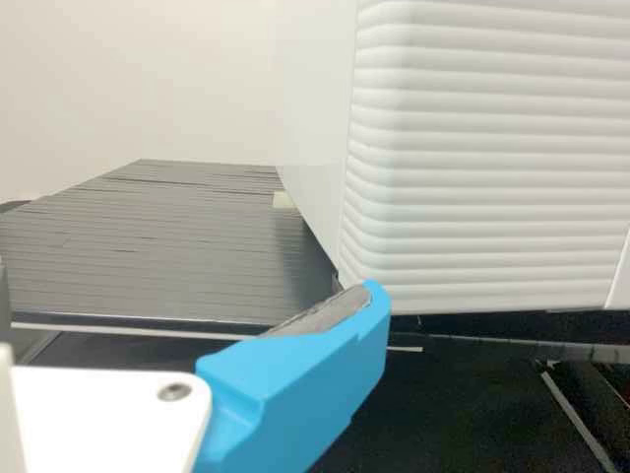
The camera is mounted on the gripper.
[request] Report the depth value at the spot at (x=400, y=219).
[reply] 0.212 meters
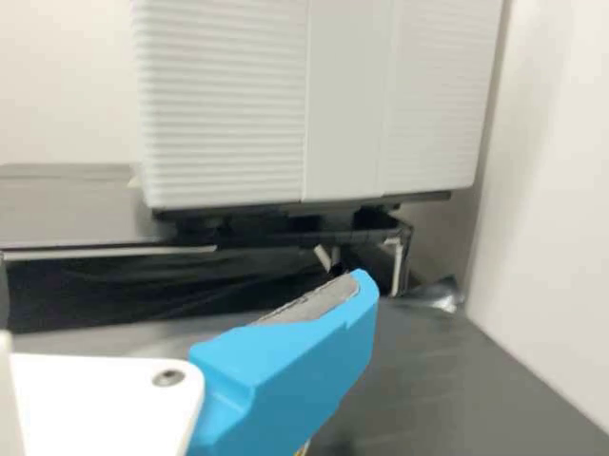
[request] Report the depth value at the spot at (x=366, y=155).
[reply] 0.392 meters
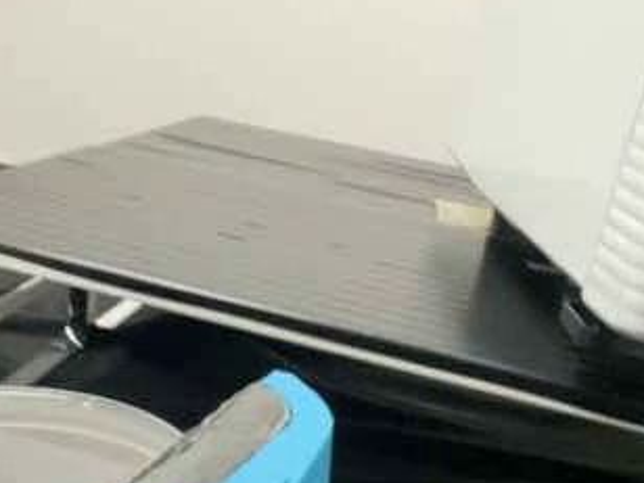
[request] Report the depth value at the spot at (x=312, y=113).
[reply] 1.119 meters
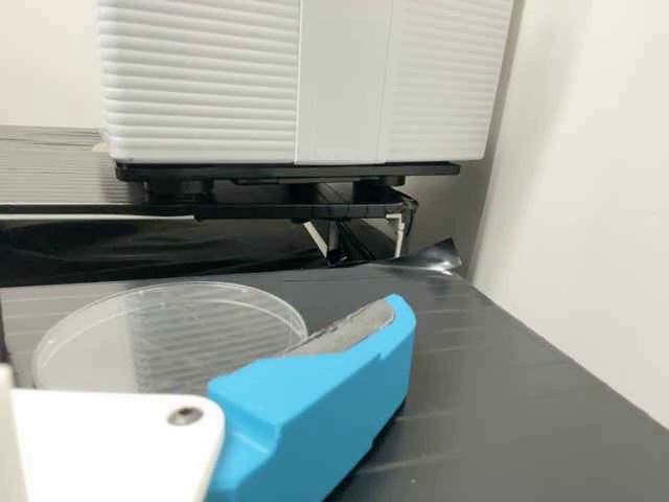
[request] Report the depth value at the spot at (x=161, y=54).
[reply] 0.316 meters
